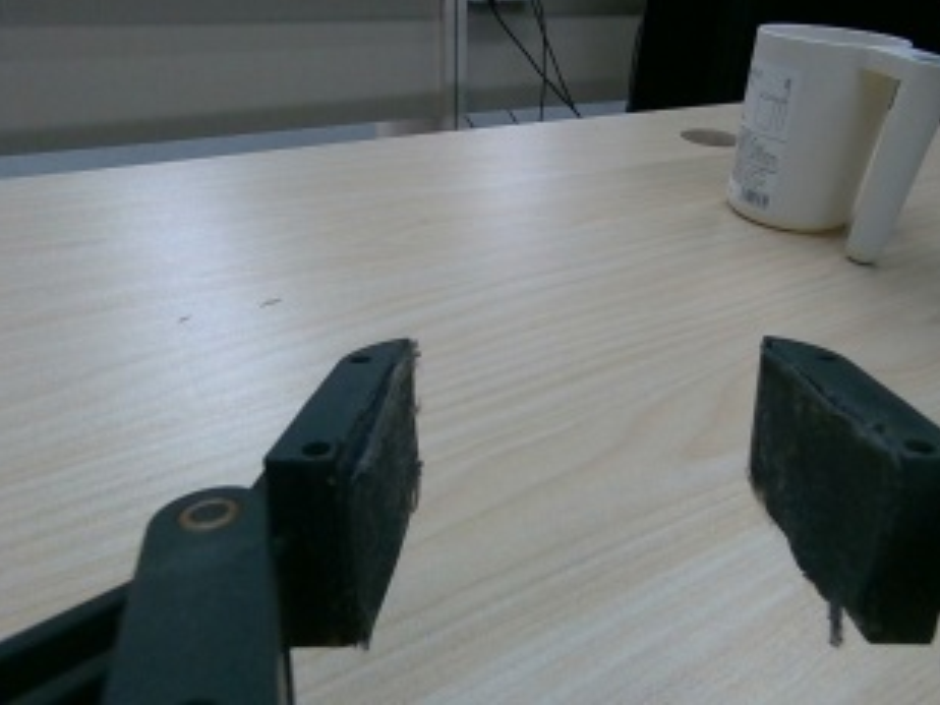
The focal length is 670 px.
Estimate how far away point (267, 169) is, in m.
0.403
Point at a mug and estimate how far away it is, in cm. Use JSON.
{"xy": [846, 90], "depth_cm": 31.6}
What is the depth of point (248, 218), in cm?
34.1
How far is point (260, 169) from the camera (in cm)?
40.2
